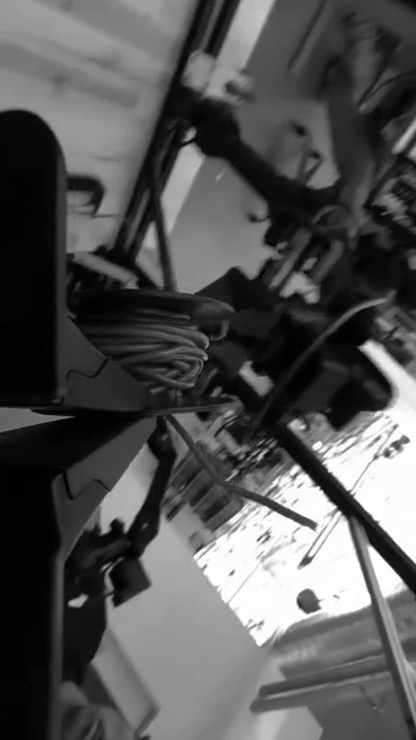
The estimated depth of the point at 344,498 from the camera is 0.715 m.
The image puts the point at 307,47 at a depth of 1.856 m.
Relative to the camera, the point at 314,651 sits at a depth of 3.164 m.
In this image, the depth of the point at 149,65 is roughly 0.646 m.
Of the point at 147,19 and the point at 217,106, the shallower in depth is the point at 147,19.
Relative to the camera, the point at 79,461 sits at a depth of 0.063 m.
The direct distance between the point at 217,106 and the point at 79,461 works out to 0.866 m.
